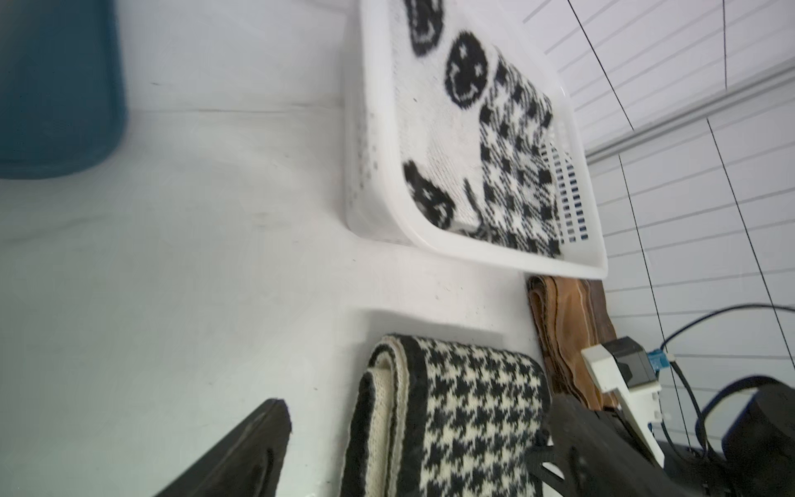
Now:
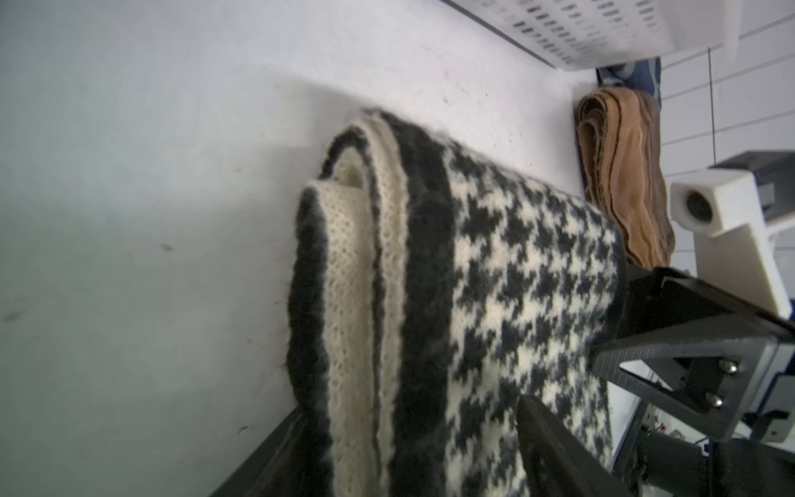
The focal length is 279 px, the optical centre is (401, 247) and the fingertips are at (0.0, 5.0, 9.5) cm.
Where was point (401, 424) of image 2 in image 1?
[399, 487]
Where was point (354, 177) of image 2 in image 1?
[386, 363]
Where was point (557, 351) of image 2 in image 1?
[491, 461]
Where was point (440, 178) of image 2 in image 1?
[423, 371]
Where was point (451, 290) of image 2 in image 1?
[425, 423]
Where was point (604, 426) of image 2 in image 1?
out of view
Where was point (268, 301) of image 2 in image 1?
[342, 420]
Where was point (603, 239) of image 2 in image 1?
[528, 384]
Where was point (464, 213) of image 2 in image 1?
[433, 385]
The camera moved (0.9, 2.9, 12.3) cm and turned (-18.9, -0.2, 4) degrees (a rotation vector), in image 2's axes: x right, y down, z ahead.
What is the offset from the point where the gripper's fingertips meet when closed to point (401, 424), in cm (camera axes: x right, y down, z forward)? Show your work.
In image 1: (399, 487)
Lens distortion: small, but non-square pixels can throw off triangulation
Depth ≈ 7.0 cm
Right of the camera ≈ 0.0 cm
Down from the camera ≈ 4.2 cm
From the fingertips = (right, down, depth) - fingertips = (0.0, 4.2, 7.0) - (0.0, 5.0, 9.5) = (0.0, -0.8, -2.5) cm
Between the fingers? no
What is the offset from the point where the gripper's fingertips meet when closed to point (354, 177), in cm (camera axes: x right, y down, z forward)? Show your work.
In image 1: (386, 363)
Lens distortion: small, but non-square pixels can throw off triangulation
Depth ≈ 7.7 cm
Right of the camera = (x - centre x) × depth / focal length = (354 - 401) × 7.7 / 279 = -1.3 cm
Down from the camera = (y - centre y) × depth / focal length = (177 - 247) × 7.7 / 279 = -1.9 cm
From the fingertips = (right, down, depth) - fingertips = (-1.3, -1.9, 7.7) - (0.0, 5.0, 9.5) = (-1.3, -6.9, -1.8) cm
Between the fingers? no
